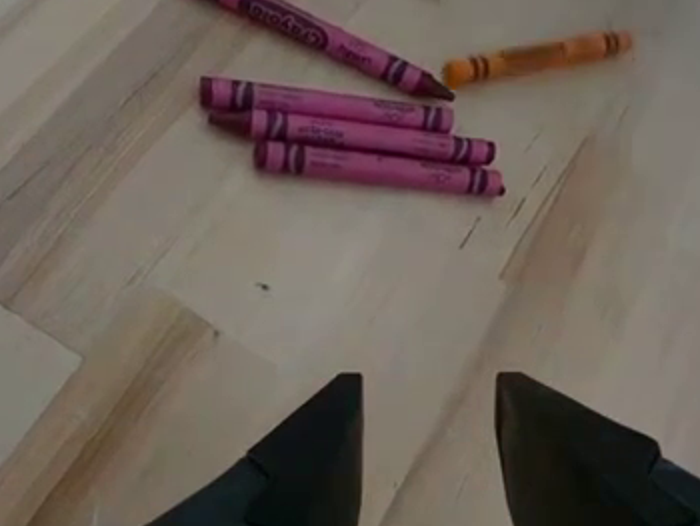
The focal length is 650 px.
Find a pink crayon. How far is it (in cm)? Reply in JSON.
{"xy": [227, 93], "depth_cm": 18.7}
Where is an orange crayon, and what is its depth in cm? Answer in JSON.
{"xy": [587, 49], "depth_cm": 24.1}
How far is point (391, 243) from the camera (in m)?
0.20
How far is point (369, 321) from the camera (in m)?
0.20
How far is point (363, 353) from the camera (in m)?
0.19
